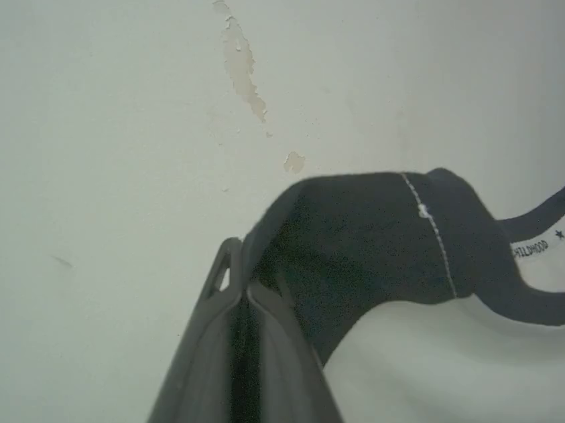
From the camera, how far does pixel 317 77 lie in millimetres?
277

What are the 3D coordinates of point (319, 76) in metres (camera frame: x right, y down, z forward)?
(0.031, -0.114, 0.277)

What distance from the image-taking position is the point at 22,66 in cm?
19.9

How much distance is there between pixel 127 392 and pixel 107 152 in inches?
6.75

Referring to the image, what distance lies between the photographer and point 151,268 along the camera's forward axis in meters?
0.230

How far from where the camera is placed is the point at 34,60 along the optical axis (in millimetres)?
201

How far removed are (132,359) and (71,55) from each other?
218mm

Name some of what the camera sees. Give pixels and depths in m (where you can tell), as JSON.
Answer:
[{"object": "neckband", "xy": [547, 305]}, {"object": "garment", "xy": [498, 375]}, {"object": "pale wall", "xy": [29, 134], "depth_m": 0.203}]

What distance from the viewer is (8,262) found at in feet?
0.662

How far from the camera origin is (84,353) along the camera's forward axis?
8.62 inches

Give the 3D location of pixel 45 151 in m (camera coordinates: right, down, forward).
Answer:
(-0.160, -0.040, 0.206)

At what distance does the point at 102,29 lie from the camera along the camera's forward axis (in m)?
0.216

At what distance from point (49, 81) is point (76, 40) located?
0.034 meters

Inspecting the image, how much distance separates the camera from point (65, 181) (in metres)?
0.210

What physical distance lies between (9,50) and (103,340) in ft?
0.681
